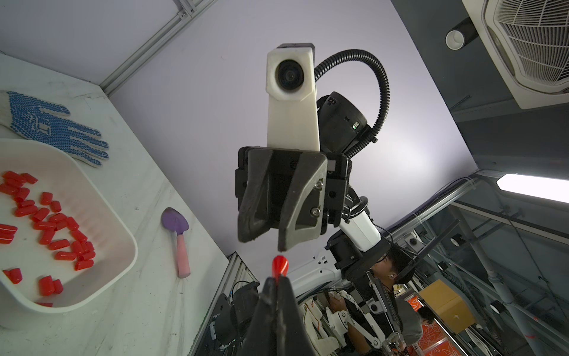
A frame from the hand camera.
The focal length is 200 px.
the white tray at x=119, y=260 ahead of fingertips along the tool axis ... 19.0 cm.
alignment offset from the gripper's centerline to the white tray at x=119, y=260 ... 28.3 cm to the left and 19.6 cm down.
